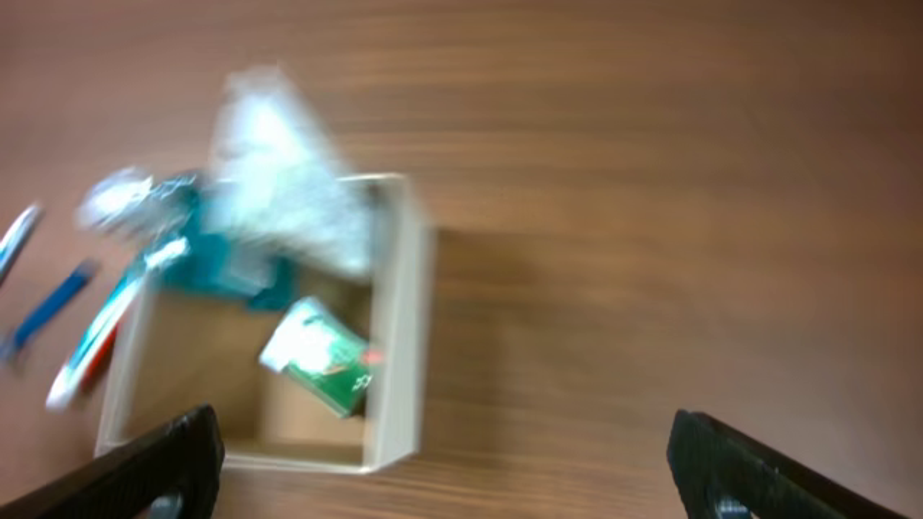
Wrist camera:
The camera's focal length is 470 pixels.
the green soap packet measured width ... 2 in
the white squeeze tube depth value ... 9 in
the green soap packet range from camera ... 14 in
